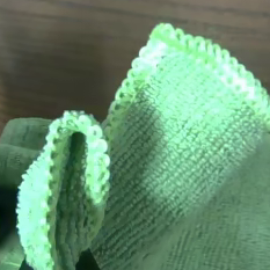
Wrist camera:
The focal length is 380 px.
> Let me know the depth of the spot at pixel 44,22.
0.248 meters
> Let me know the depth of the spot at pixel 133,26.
0.231 meters
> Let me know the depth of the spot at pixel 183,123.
0.123 meters
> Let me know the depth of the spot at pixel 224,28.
0.217 meters
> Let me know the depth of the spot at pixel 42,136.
0.208 meters
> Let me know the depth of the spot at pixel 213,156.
0.125 meters
